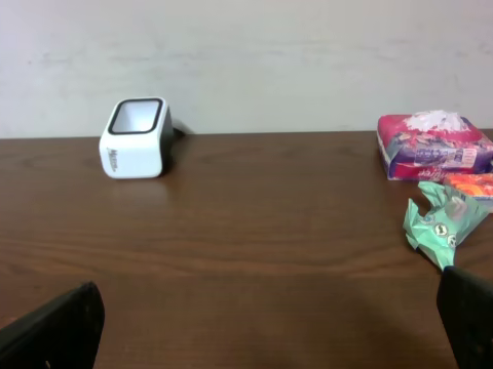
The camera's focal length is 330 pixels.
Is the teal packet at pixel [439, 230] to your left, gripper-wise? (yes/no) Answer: no
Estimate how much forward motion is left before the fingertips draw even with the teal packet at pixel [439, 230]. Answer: 19.8 cm
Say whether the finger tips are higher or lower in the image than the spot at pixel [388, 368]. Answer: higher
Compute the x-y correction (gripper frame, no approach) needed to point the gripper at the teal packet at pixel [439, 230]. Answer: right by 16.8 cm, then down by 10.1 cm
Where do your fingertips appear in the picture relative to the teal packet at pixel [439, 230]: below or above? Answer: below
